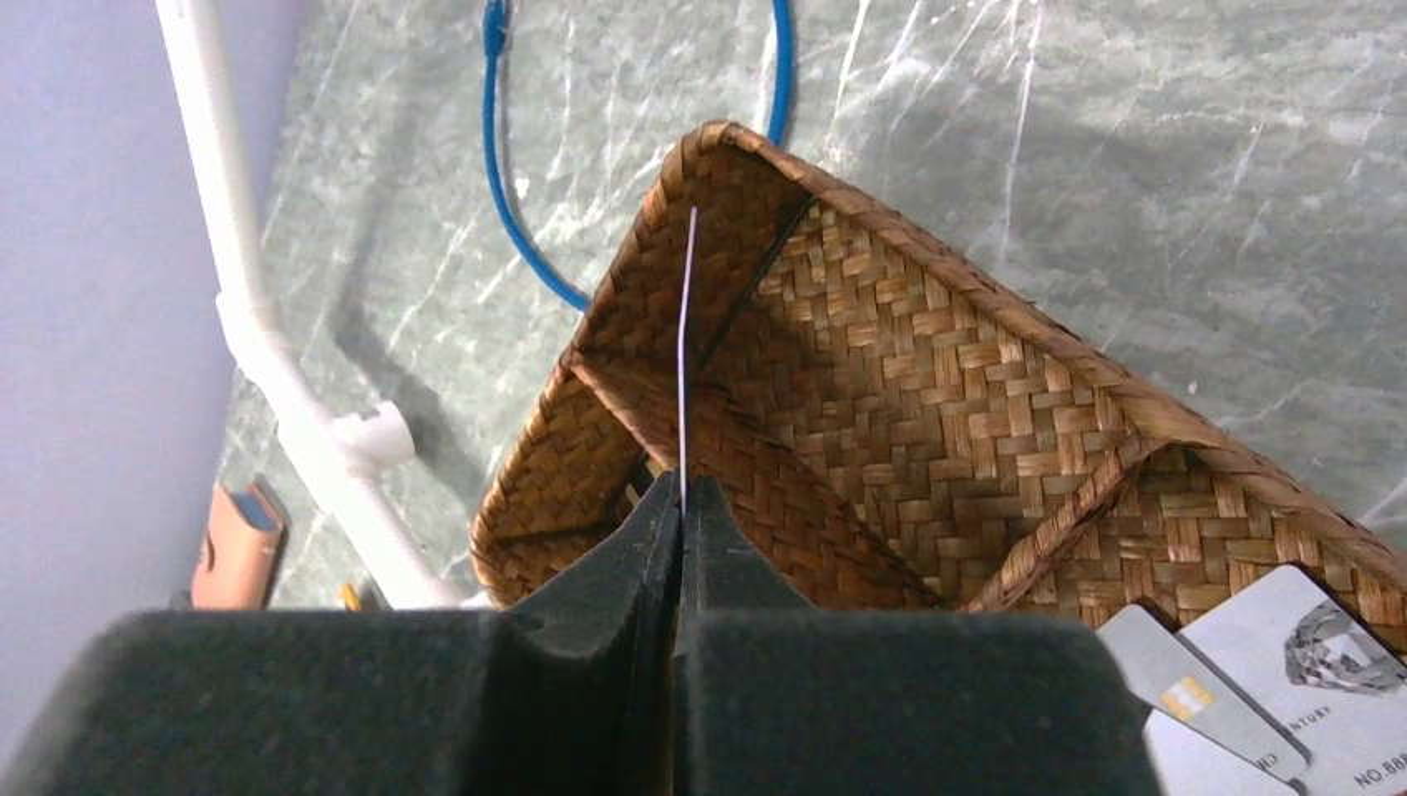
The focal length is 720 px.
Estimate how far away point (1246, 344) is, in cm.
20.2
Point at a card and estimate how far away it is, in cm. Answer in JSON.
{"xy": [1170, 679], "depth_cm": 20.3}
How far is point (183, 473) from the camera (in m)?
0.616
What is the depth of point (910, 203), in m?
0.263
